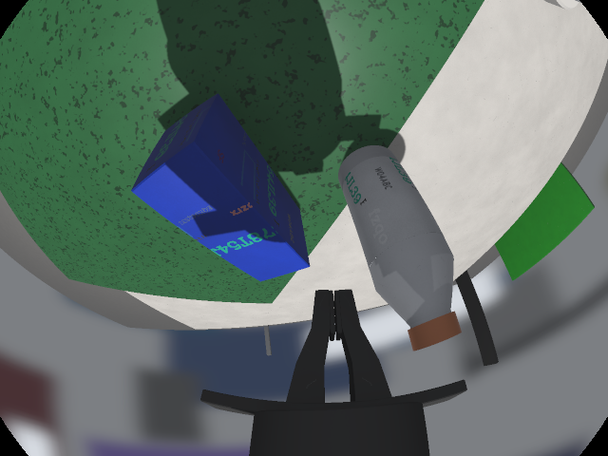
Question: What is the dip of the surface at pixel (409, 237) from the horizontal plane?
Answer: 89 degrees

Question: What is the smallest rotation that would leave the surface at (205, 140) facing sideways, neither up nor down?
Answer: 0 degrees

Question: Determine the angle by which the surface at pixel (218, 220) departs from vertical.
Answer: 90 degrees

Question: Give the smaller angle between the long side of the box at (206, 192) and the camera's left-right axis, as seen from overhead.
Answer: 68 degrees

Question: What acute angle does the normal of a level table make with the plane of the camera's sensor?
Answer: 36 degrees

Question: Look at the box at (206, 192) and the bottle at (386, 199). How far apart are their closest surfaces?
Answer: 0.04 meters

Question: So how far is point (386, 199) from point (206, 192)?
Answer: 0.10 meters

